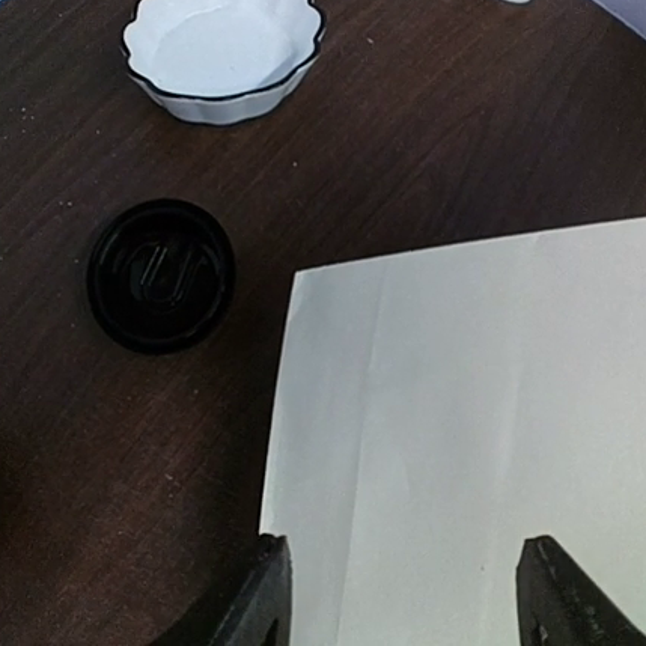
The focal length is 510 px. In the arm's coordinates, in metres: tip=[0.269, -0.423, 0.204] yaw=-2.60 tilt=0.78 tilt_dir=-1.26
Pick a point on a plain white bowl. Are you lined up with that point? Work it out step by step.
Plain white bowl: at (217, 47)
Where the gripper would land if lowered straight down: (330, 500)
Offset right in the image: about -0.104 m
Offset up in the image: about 0.299 m
Image right, in the arm's axes = (cos(yaw), sin(yaw)) = (cos(-2.60), sin(-2.60)) = (-0.857, -0.516)
Image up, in the arm's axes = (-sin(yaw), cos(yaw)) = (0.516, -0.857)
Move = offset right * image right + offset up * image up = -0.104 * (-0.857, -0.516) + 0.299 * (0.516, -0.857) = (0.243, -0.203) m
New position = tip + move = (0.269, -0.423) + (0.243, -0.203) = (0.512, -0.626) m
Distance to move = sqrt(0.243^2 + (-0.203)^2) = 0.317 m
Lined up (within 0.02 m)? 0.317 >= 0.02, so no
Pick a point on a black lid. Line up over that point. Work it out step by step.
Black lid: at (161, 276)
Where the gripper would land if lowered straight down: (330, 500)
Offset right in the image: about -0.106 m
Offset up in the image: about 0.121 m
Image right, in the arm's axes = (cos(yaw), sin(yaw)) = (cos(-2.60), sin(-2.60)) = (-0.857, -0.516)
Image up, in the arm's axes = (-sin(yaw), cos(yaw)) = (0.516, -0.857)
Move = offset right * image right + offset up * image up = -0.106 * (-0.857, -0.516) + 0.121 * (0.516, -0.857) = (0.153, -0.049) m
New position = tip + move = (0.269, -0.423) + (0.153, -0.049) = (0.422, -0.472) m
Distance to move = sqrt(0.153^2 + (-0.049)^2) = 0.161 m
Already lined up (within 0.02 m)? 0.161 >= 0.02, so no
